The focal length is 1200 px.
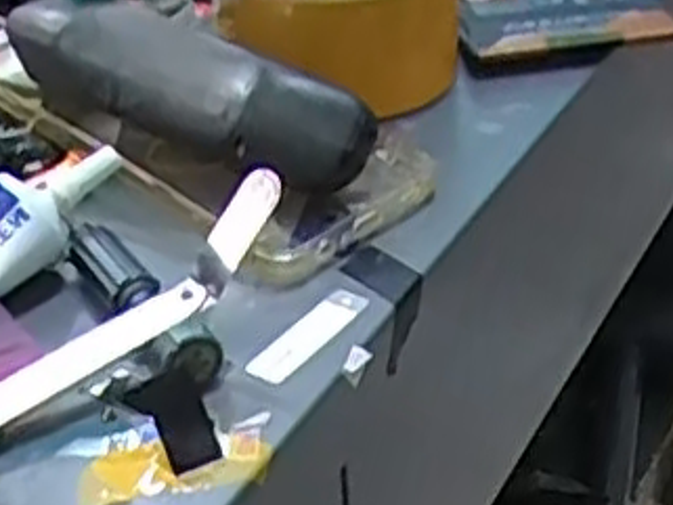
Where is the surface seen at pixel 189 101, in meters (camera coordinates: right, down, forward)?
(-0.048, -0.050, 0.401)

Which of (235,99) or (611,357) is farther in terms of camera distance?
(611,357)

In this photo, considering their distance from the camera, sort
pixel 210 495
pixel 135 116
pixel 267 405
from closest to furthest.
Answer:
pixel 210 495
pixel 267 405
pixel 135 116

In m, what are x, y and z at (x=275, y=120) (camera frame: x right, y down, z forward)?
(-0.019, -0.041, 0.376)

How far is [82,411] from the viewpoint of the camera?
0.32m

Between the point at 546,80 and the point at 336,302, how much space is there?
6.34 inches

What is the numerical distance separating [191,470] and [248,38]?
0.687 feet

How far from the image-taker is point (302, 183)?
0.39 metres

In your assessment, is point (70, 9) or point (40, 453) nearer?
point (40, 453)

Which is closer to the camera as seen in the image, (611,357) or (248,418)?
(248,418)

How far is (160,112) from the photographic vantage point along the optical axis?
0.41 m

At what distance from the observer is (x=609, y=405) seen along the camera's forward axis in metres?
0.88

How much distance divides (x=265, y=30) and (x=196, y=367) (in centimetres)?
17.3

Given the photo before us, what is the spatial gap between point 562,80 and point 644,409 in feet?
1.62

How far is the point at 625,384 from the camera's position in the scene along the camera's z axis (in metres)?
0.89

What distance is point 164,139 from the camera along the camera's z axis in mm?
423

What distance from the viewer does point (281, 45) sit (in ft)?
1.48

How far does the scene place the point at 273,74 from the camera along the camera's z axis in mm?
387

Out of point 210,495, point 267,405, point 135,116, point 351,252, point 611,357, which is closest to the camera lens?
point 210,495

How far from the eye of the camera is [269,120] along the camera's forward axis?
1.236ft

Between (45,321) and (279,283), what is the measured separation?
7.0cm

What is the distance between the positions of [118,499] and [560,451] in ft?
1.97

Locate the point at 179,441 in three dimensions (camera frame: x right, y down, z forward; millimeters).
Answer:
(-39, 47, 298)
